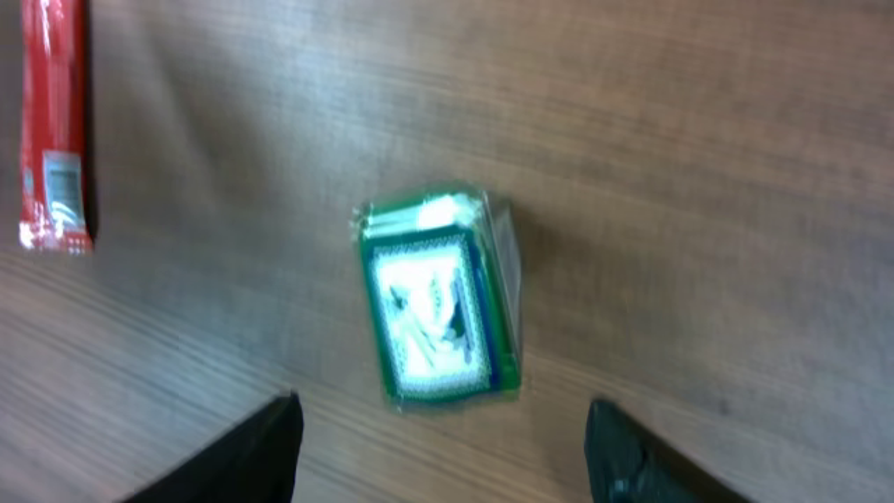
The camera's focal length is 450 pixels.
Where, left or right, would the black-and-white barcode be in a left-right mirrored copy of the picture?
right
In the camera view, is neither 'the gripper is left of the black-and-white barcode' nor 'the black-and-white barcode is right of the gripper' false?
no
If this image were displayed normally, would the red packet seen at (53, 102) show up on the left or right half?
left
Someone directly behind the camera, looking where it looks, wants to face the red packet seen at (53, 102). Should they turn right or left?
left
